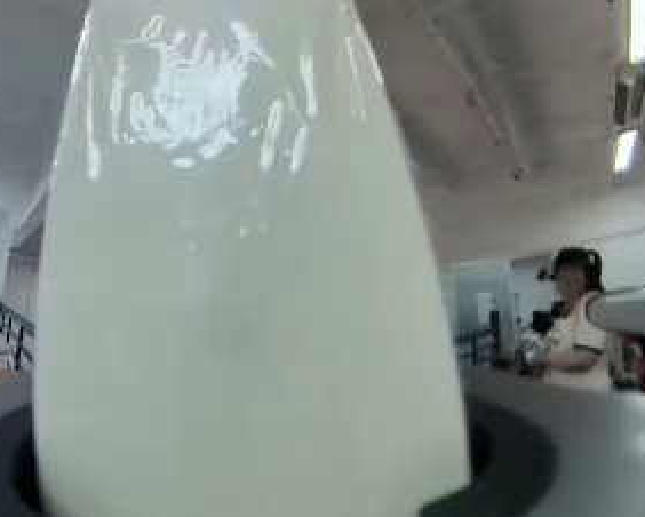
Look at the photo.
[INFO] camera depth of point (447, 149): 4.96 metres
[INFO] point (30, 129) range from camera: 3.42 metres
[INFO] relative depth point (476, 191) wrt point (431, 69): 2.88 metres
[INFO] point (8, 241) camera distance: 3.65 metres
[INFO] depth to point (538, 245): 5.53 metres
